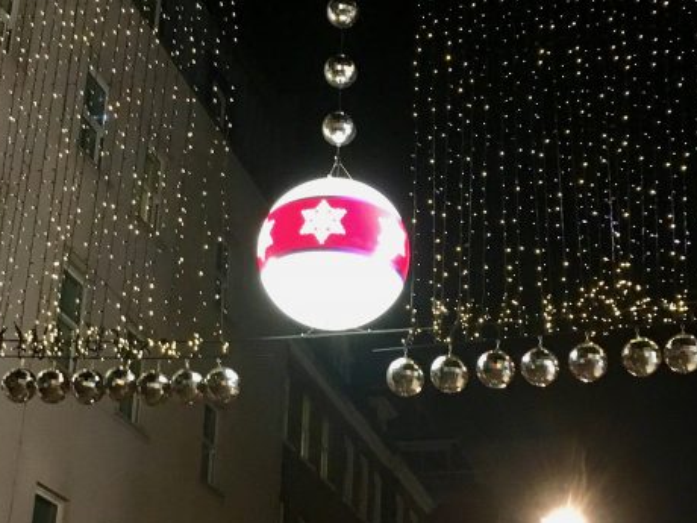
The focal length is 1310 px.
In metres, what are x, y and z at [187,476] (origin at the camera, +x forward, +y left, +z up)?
(21.50, 2.64, -3.51)

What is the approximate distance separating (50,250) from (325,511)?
600 inches

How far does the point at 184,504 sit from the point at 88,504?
3826 millimetres

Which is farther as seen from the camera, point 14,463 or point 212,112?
point 212,112

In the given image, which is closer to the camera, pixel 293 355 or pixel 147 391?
pixel 147 391

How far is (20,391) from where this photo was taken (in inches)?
434

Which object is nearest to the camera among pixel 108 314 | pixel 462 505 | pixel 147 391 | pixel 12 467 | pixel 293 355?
pixel 147 391

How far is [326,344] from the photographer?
32926mm

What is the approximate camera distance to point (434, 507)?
46743mm

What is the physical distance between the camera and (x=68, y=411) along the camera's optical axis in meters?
17.0

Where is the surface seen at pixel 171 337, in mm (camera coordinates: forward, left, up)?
(21476, 2892, -1239)

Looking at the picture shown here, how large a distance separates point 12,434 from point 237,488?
29.7 ft

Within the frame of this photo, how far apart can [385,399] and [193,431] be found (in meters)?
17.7

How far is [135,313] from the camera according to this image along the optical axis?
64.1 ft

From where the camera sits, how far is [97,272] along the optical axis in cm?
1799

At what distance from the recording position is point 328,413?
31.9 meters

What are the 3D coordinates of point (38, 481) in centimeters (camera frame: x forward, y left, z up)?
(1617, 381, -270)

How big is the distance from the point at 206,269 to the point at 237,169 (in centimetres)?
286

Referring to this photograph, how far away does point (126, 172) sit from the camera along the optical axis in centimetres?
1973

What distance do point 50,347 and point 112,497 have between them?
23.2 feet

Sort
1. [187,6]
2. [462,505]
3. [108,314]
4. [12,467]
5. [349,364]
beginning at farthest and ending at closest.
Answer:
[462,505]
[349,364]
[187,6]
[108,314]
[12,467]

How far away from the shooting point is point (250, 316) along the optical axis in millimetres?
26467

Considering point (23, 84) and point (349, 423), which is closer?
point (23, 84)
